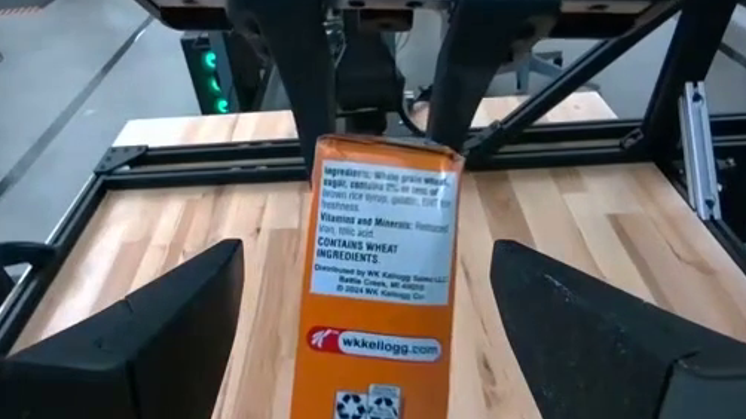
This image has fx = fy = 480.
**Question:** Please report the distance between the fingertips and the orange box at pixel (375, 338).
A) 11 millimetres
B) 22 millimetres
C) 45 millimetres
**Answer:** B

